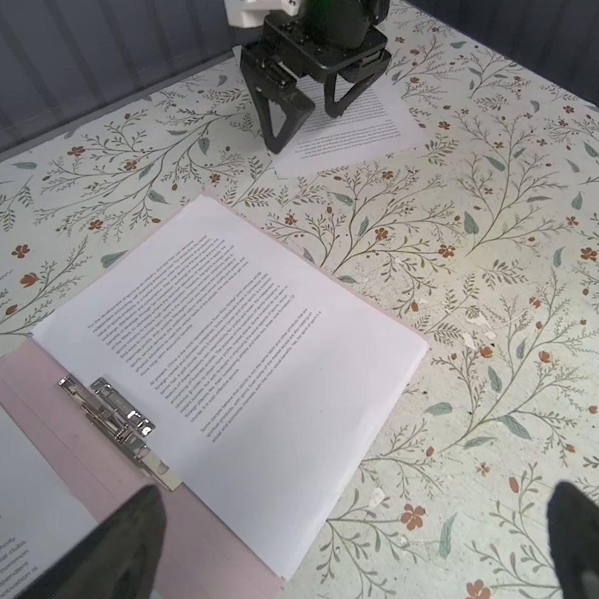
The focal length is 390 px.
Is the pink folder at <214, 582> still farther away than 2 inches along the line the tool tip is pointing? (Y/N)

Y.

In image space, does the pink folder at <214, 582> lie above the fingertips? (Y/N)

N.

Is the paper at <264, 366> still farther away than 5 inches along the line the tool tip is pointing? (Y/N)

Y.

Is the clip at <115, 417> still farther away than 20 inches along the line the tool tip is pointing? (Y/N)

N.

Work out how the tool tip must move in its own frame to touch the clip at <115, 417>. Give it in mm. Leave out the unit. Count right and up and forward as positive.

(-196, -149, 182)

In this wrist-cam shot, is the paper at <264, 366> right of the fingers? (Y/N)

N.

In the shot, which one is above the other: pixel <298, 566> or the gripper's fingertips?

The gripper's fingertips.

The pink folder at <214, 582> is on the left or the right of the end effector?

left

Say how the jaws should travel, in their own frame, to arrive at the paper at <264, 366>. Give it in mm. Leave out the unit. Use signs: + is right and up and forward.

(-79, -135, 226)

